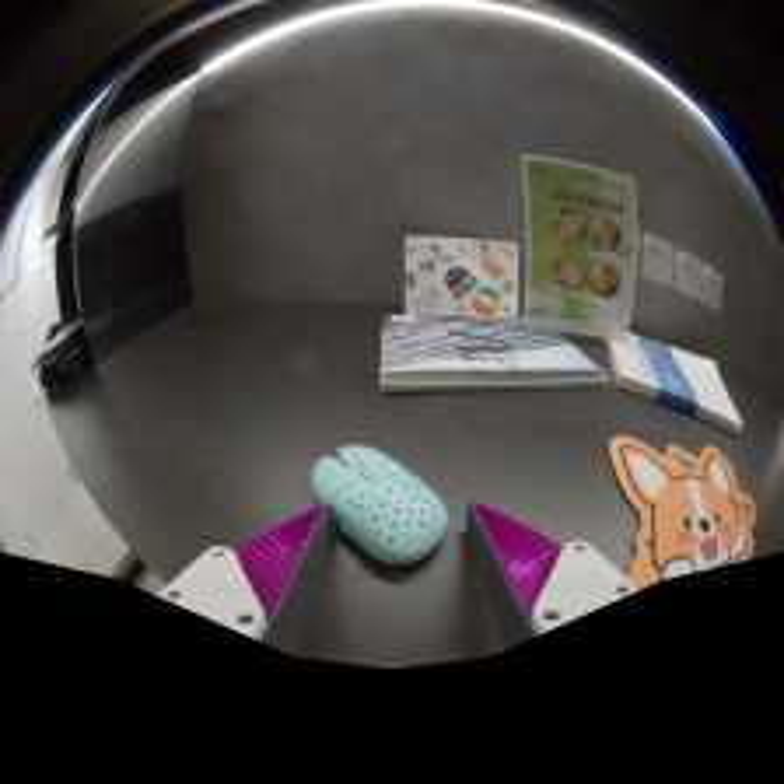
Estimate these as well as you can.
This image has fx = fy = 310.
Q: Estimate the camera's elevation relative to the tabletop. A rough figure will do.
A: ~7 inches
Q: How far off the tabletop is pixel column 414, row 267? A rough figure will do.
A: ~4 inches
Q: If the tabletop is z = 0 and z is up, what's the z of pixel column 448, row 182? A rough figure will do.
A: ~10 inches
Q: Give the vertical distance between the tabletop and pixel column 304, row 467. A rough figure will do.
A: ~0 inches
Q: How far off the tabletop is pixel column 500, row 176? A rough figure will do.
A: ~11 inches
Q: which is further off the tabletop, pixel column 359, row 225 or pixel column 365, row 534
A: pixel column 359, row 225
